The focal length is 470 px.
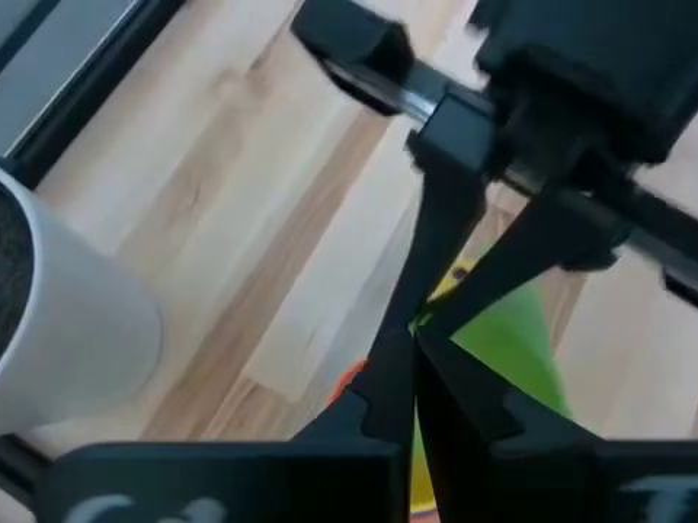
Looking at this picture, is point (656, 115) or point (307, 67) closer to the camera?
point (656, 115)

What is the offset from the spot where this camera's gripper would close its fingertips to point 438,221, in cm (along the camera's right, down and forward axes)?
(1.5, -3.4, 4.7)

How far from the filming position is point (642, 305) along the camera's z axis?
0.988 feet

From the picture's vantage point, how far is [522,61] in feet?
0.431

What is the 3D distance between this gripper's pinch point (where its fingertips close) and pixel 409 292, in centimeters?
5.4

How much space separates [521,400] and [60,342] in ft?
0.686

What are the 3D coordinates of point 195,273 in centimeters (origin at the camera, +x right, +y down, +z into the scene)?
(-10.8, 0.9, 33.6)

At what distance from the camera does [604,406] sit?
28.3 cm

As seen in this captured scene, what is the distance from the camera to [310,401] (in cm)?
30.1

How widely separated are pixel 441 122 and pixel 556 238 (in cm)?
5.1

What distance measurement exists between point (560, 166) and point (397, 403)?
10.2 cm

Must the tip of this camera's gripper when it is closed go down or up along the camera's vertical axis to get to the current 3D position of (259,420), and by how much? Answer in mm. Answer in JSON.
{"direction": "down", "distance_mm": 81}

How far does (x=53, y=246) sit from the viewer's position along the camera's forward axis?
0.210 meters

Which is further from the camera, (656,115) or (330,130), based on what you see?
(330,130)

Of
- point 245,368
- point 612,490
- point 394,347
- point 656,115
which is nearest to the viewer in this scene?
point 612,490

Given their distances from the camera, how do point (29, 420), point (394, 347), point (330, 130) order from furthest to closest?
point (330, 130)
point (29, 420)
point (394, 347)

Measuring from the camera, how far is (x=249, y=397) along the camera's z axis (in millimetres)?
305

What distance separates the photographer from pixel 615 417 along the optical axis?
0.920 feet

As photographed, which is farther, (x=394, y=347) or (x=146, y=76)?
(x=146, y=76)

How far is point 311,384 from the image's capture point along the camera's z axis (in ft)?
0.998

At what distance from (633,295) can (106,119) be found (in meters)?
0.416

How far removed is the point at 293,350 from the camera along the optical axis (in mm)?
313

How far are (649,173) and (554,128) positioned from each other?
0.815ft

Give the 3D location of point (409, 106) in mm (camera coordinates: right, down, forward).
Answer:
(22, -55, 167)

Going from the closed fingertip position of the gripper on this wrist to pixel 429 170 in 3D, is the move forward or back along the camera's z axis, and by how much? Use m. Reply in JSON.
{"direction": "forward", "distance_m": 0.043}

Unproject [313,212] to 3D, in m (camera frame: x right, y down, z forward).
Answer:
(-0.025, -0.035, 0.344)

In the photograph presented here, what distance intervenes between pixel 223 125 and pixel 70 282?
0.198 metres
